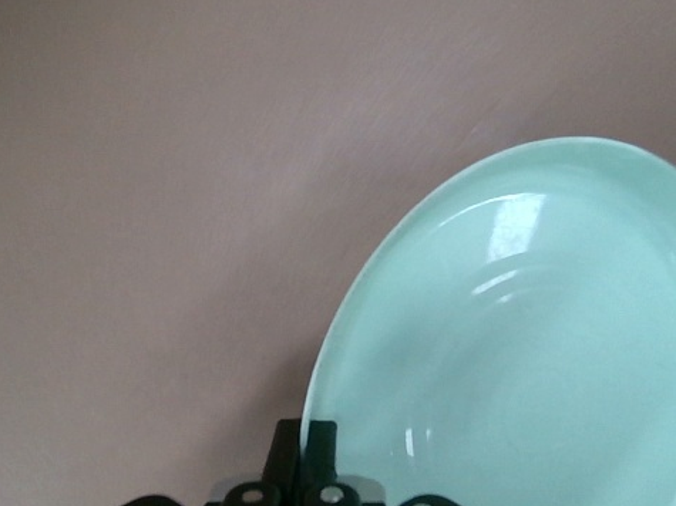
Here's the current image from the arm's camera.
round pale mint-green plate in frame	yes
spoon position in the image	spoon not found
